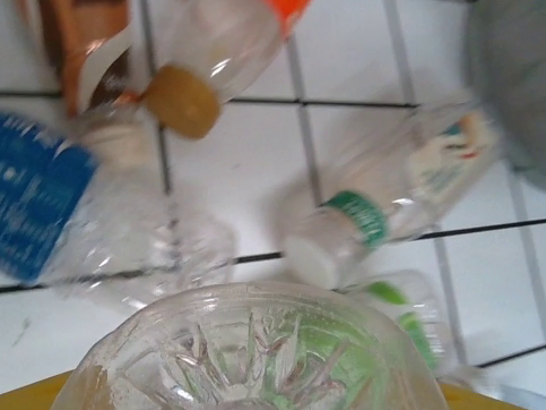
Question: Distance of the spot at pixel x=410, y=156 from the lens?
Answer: 26.4 centimeters.

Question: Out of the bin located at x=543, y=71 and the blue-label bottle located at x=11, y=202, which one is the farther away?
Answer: The bin.

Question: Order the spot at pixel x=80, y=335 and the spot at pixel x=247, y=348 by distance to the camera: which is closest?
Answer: The spot at pixel x=247, y=348.

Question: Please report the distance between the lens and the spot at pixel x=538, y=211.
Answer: 40.2 centimeters.

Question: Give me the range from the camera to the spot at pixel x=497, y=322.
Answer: 35.2 centimeters.

